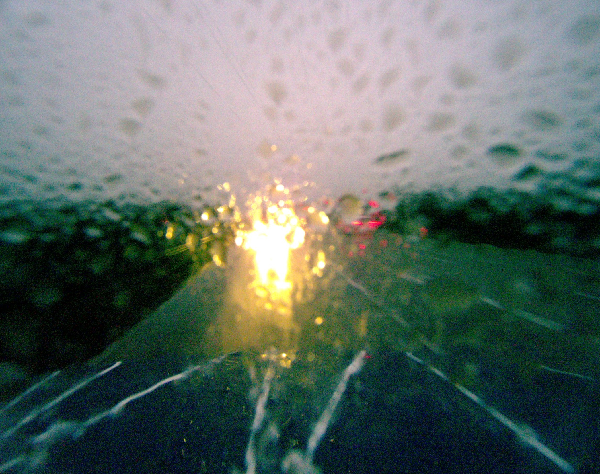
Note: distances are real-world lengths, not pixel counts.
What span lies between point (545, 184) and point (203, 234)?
2110 inches

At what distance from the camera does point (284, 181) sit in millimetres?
74207

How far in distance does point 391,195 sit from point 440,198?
957 cm

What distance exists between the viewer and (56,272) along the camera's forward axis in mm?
6647

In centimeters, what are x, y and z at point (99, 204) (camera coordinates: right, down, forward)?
(-3551, -563, 4246)

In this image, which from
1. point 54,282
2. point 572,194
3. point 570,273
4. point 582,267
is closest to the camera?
point 54,282

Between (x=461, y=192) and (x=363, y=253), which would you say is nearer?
(x=363, y=253)

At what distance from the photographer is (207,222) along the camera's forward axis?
89.7 ft

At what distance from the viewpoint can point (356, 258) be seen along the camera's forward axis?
10.2m

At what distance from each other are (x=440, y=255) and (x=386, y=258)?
7.42ft

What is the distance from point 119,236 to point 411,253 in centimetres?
1179

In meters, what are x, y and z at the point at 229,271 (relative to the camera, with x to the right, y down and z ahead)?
(-2.32, 1.11, 8.23)

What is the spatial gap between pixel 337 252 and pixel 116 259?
881 cm

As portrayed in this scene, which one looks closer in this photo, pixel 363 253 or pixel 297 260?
pixel 297 260

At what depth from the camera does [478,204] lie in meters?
42.1

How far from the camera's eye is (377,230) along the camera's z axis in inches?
714

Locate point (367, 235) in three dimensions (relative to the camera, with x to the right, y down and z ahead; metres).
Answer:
(4.39, -0.15, 18.20)

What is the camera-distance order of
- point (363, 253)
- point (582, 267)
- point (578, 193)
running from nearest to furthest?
point (582, 267)
point (363, 253)
point (578, 193)

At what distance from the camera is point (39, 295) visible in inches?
245

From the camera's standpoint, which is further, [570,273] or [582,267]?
[582,267]

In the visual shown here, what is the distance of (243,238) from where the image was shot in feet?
66.8

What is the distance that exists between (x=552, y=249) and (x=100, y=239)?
1644cm

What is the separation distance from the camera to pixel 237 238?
20.1m
